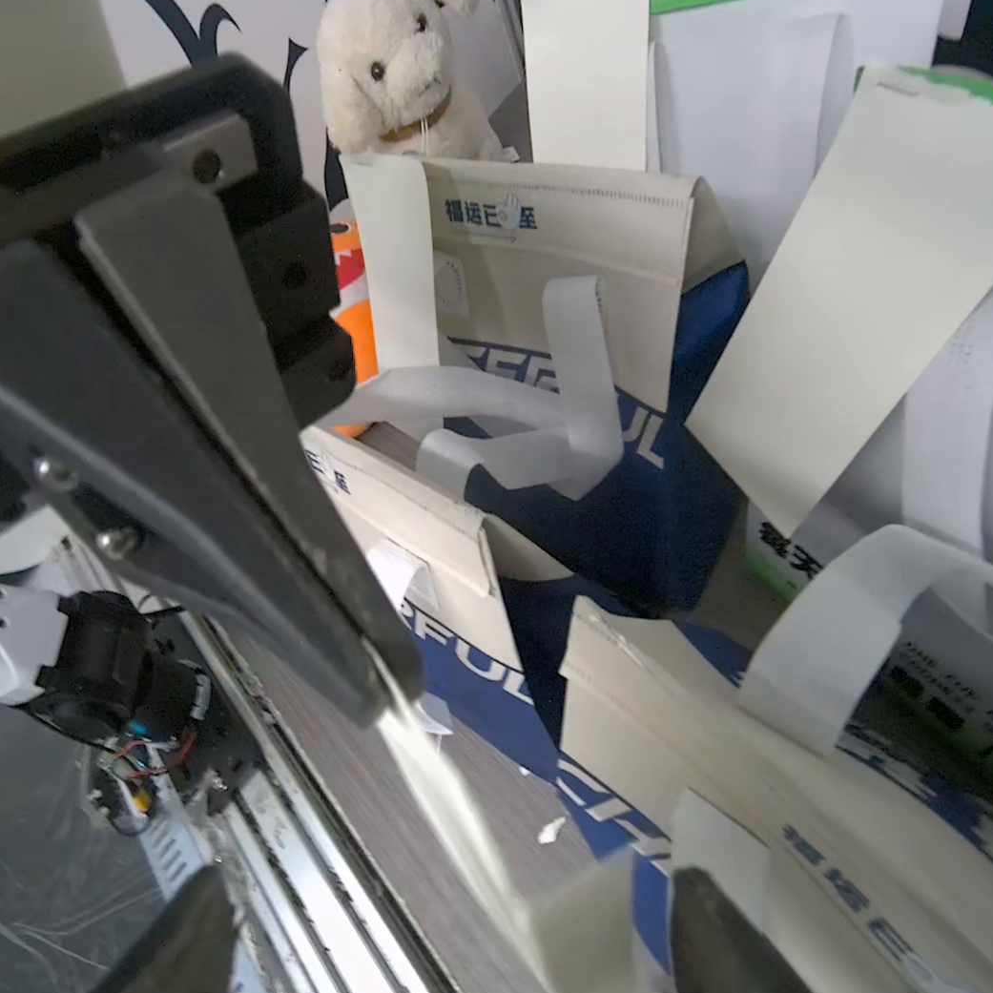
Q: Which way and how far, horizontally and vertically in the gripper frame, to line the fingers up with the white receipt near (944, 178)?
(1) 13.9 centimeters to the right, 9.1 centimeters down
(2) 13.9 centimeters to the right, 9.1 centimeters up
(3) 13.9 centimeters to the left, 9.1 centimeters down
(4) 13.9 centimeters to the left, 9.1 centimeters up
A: 2
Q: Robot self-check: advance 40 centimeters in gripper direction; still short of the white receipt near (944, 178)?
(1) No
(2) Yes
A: 1
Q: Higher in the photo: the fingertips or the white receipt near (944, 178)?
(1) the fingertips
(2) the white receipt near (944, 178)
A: 2
